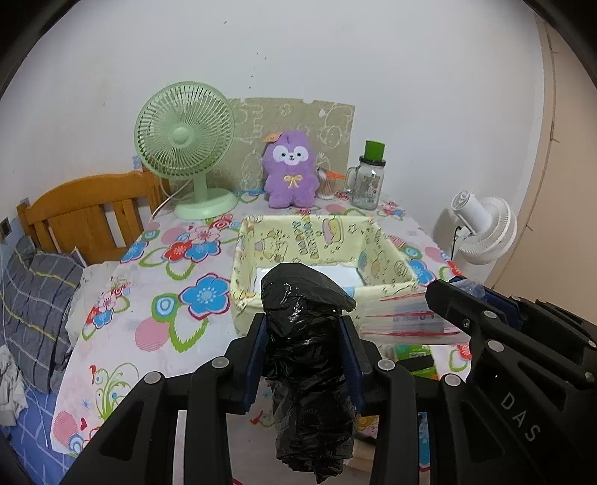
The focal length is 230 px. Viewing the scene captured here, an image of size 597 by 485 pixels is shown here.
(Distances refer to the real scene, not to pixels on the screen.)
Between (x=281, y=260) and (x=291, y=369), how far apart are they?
0.259 metres

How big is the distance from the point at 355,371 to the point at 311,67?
27.19 inches

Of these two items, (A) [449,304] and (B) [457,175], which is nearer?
(A) [449,304]

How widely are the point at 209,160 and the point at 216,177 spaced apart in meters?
0.218

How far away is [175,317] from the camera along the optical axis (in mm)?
280

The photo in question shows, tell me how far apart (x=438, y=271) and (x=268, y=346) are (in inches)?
16.46

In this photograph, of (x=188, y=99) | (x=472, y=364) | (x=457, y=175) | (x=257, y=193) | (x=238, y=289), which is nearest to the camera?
(x=472, y=364)

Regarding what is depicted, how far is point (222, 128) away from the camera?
14.99 inches

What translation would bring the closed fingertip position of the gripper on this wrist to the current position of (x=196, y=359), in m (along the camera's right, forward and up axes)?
(-0.124, 0.106, -0.083)

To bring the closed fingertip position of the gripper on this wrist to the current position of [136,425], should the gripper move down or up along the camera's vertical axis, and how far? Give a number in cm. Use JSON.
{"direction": "down", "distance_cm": 1.8}

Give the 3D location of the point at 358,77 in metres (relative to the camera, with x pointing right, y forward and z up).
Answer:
(0.165, 0.489, 0.528)

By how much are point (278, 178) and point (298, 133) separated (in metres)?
0.162

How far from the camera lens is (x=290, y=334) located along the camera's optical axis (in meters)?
0.102

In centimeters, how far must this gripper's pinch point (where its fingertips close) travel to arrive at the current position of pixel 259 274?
23.0

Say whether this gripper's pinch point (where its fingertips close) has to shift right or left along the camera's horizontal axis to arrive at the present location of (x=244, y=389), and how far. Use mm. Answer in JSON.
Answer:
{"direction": "left", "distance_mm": 19}

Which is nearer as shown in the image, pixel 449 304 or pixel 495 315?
pixel 495 315

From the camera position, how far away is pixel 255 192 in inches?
25.64

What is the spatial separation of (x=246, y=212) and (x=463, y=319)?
20.66 inches

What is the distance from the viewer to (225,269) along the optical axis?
1.217 ft

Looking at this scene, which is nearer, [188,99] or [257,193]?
[188,99]

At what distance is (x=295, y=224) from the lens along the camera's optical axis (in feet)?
1.060

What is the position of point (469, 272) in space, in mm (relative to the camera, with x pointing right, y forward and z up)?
(978, 1075, -70)

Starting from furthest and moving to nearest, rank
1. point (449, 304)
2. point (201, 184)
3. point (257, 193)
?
point (257, 193), point (201, 184), point (449, 304)

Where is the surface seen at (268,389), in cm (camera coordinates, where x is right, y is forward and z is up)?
(-3.5, 21.9, -13.8)

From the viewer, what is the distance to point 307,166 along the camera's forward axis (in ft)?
1.811

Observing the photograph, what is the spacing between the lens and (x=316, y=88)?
0.507 metres

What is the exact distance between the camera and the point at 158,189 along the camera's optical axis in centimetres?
56.7
